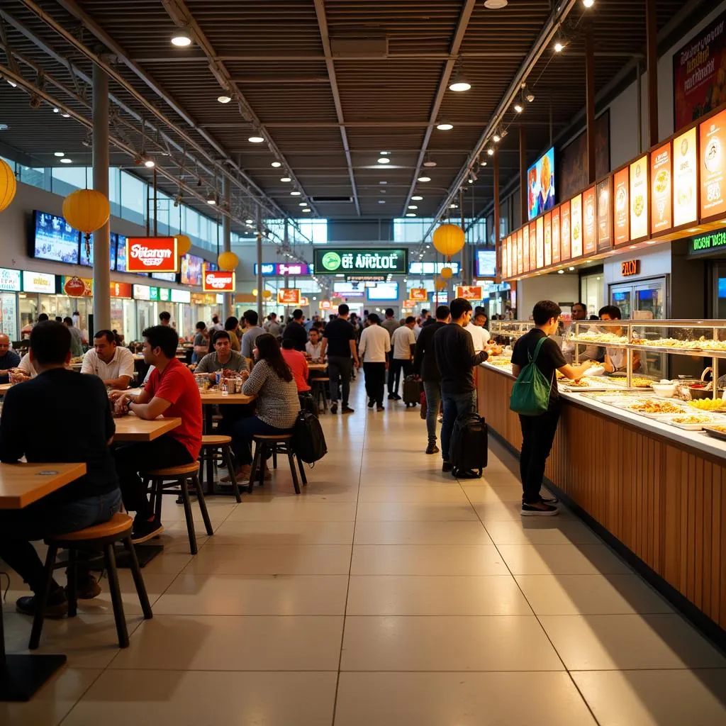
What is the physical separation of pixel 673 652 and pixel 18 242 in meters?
14.7

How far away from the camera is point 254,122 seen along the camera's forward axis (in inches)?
516

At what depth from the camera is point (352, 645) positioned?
3.54 meters

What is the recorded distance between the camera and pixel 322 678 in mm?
3203

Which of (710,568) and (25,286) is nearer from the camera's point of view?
(710,568)

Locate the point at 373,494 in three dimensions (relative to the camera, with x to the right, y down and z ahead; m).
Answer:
(0.09, 1.17, 6.80)

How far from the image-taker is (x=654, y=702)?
2.97 metres

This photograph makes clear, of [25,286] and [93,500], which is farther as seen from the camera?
[25,286]

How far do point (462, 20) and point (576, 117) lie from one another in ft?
17.6

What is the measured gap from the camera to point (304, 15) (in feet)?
29.0

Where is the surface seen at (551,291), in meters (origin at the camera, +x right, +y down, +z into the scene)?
(3.97, -1.51, 16.05)

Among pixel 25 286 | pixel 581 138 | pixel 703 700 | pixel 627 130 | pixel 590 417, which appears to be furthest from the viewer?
pixel 25 286

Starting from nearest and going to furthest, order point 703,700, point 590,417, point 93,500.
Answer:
1. point 703,700
2. point 93,500
3. point 590,417

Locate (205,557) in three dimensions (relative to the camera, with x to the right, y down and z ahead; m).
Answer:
(-1.02, 1.26, 4.96)

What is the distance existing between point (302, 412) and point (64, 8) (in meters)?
5.53

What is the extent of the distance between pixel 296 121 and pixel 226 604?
11.5m

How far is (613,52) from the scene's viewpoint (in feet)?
32.7

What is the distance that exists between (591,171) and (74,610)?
297 inches

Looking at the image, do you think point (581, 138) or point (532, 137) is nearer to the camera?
point (581, 138)

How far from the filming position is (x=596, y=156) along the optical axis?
1245cm

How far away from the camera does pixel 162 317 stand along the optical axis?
16.3m

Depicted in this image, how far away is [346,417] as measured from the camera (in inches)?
487

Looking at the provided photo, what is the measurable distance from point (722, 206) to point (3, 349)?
7.29 m
